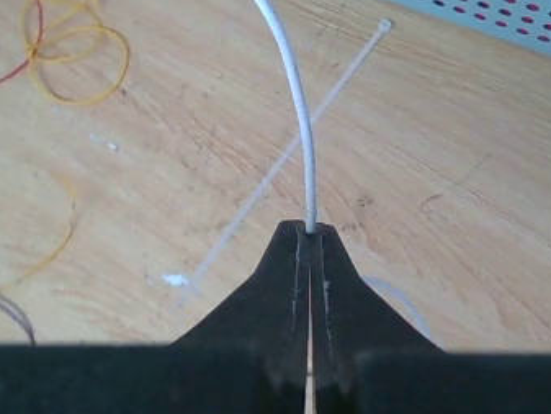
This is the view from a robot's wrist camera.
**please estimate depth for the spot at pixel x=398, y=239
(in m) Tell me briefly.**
Maybe 0.403 meters.

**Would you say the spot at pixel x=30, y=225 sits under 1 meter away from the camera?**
yes

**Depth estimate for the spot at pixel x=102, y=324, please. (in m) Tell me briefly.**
Depth: 0.415 meters.

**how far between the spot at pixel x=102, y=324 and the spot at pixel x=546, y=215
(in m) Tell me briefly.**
Somewhere around 0.287 meters.

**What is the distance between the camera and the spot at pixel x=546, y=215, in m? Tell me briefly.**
It's roughly 0.394 meters from the lens.

